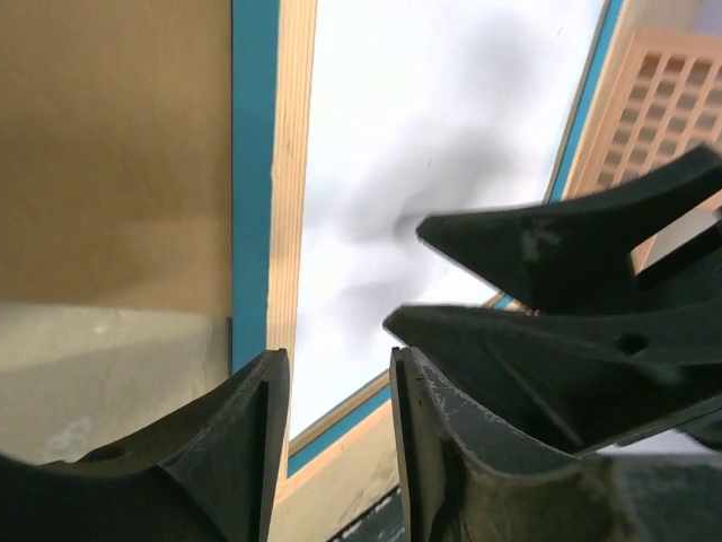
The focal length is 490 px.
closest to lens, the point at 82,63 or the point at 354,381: The point at 82,63
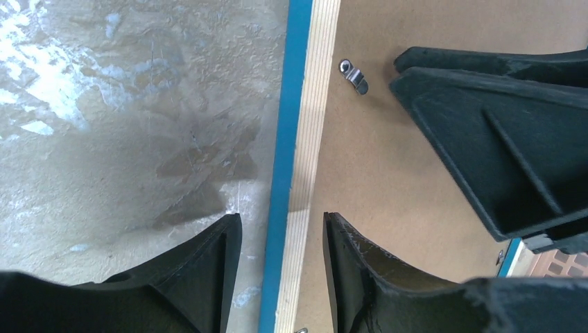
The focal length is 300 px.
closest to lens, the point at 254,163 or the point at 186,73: The point at 186,73
